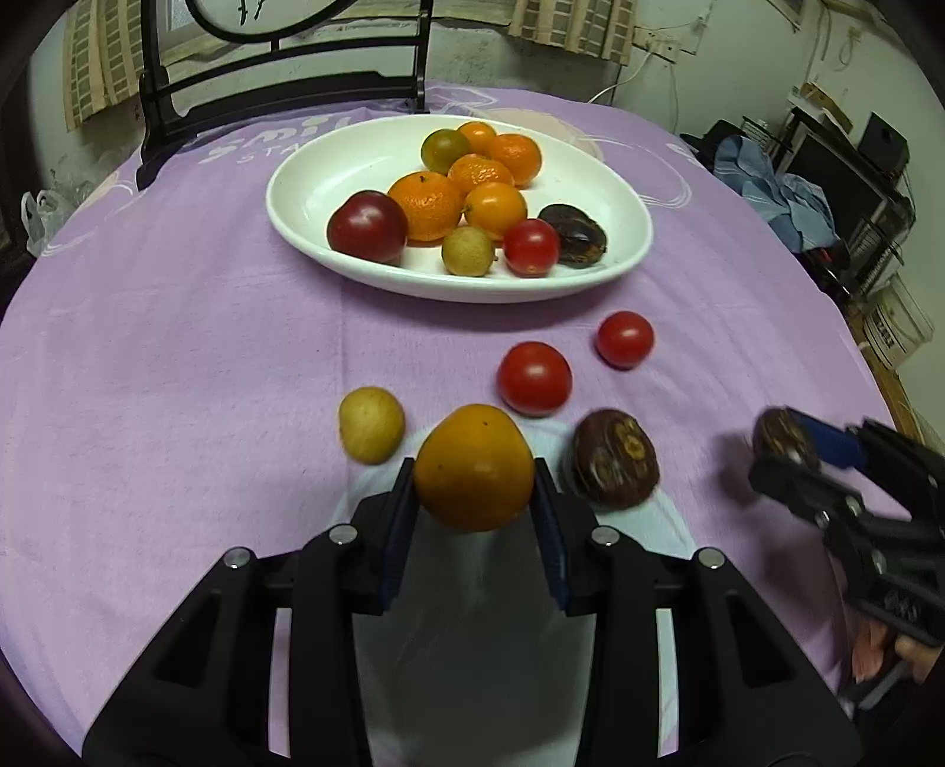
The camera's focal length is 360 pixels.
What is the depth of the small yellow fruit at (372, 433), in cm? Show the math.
True size ≈ 2.7 cm
Edges: (369, 386), (374, 463)
Apparent size = √((374 - 369)² + (463 - 386)²) = 77 px
Distance from the camera = focal length × true size / apparent size = 360 × 2.7 / 77 = 12.6 cm
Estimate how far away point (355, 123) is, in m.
0.310
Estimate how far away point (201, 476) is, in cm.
11.3
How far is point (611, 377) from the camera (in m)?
0.169
